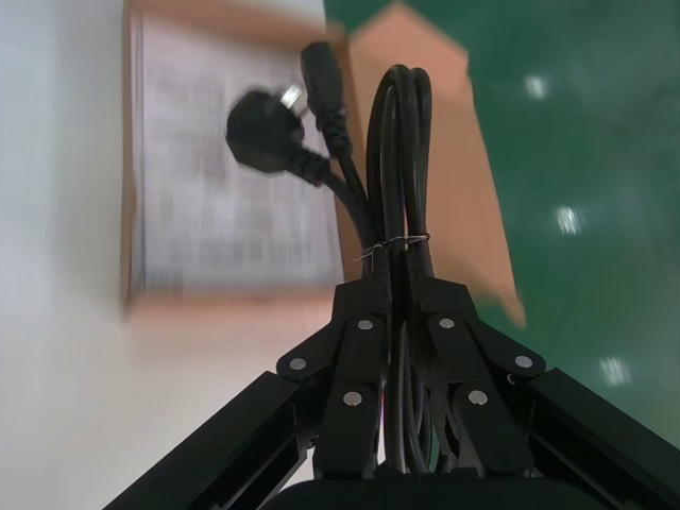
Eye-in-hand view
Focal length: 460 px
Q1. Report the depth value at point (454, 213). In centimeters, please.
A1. Roughly 44.6 centimeters.

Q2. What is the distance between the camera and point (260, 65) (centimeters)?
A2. 42.2 centimeters from the camera.

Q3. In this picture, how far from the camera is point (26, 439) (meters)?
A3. About 0.267 meters from the camera.

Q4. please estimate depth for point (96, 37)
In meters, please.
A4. That's 0.349 meters.

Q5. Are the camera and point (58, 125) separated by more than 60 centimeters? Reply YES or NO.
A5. NO.

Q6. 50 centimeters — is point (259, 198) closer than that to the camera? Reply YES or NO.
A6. YES.

